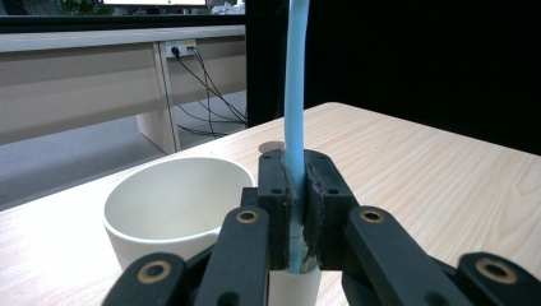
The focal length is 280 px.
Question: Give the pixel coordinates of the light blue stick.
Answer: <295, 89>

